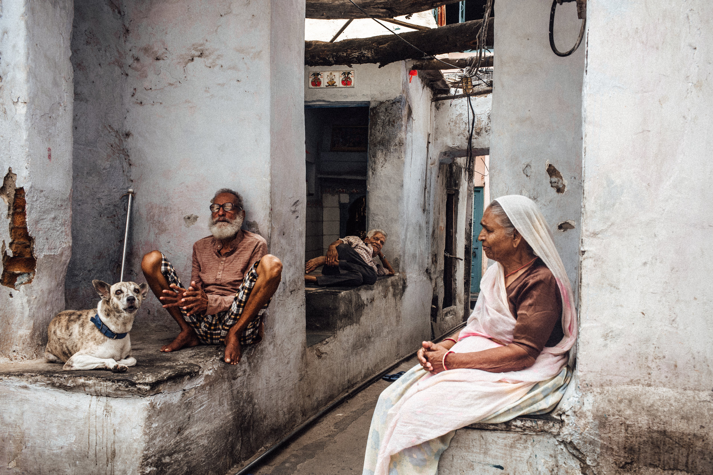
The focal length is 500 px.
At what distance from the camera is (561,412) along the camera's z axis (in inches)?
87.8

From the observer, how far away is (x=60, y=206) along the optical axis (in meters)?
3.01

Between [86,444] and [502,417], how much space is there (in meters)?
2.07

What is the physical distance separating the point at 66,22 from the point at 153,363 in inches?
84.5

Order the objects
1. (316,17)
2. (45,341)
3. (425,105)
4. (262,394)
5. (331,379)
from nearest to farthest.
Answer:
(45,341)
(262,394)
(331,379)
(316,17)
(425,105)

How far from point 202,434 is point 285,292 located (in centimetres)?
130

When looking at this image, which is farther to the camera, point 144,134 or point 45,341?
point 144,134

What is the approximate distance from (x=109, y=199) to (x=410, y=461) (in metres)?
3.01

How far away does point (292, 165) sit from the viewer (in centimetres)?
404

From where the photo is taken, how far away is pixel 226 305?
10.4 feet

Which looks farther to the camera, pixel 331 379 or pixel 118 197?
pixel 331 379

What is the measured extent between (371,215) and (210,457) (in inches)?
181

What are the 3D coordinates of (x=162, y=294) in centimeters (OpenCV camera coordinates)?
(-118, 35, 304)

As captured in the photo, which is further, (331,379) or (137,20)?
(331,379)

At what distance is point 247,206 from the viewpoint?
11.9 ft

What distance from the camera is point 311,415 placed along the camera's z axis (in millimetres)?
4371

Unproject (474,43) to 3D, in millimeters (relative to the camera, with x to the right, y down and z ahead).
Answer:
(1318, -2174, 5578)

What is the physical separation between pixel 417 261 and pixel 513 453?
17.9 ft

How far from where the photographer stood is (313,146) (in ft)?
28.7

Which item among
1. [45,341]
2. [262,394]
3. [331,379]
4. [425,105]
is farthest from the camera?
[425,105]

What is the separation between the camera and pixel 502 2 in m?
3.33

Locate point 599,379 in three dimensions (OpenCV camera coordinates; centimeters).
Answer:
(107, 62, 218)

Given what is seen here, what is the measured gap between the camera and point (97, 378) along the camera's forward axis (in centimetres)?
249
